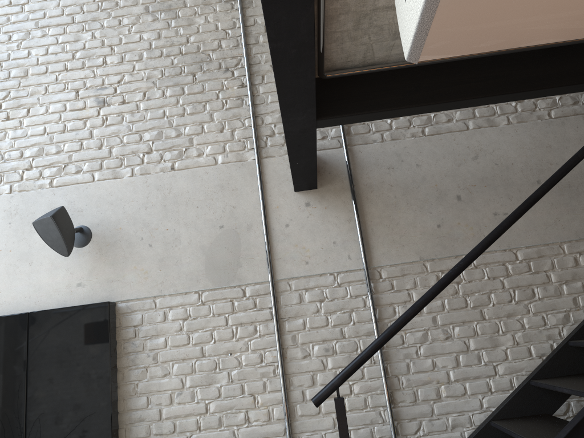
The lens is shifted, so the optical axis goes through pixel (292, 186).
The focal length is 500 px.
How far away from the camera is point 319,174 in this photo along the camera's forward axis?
3211 millimetres

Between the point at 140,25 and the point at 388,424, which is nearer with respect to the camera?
the point at 388,424

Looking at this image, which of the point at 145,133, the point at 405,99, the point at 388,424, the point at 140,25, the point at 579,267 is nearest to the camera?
the point at 405,99

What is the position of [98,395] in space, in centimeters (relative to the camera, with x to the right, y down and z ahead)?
(-108, 117, 282)

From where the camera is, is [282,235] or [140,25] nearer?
[282,235]

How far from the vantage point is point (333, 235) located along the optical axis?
3093 millimetres

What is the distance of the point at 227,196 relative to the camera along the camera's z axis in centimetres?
320

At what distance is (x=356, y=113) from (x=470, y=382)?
67.1 inches

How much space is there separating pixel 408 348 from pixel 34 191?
254 cm

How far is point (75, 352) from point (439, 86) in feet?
8.00

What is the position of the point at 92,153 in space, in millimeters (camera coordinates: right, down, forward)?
(-1319, -215, 3339)

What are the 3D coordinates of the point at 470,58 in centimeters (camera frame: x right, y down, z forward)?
(78, -55, 219)

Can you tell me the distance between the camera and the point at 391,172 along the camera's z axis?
3.19 meters

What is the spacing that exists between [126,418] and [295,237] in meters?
1.40

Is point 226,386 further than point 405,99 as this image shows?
Yes

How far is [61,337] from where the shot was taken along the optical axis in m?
2.92

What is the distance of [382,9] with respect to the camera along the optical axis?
1848mm

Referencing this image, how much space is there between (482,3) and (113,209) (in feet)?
10.1

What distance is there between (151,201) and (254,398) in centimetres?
135

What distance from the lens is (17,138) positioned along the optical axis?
11.2 feet

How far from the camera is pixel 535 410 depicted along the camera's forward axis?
2561 mm

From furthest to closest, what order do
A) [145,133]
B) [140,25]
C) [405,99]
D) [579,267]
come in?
1. [140,25]
2. [145,133]
3. [579,267]
4. [405,99]

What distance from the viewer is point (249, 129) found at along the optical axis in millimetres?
3331
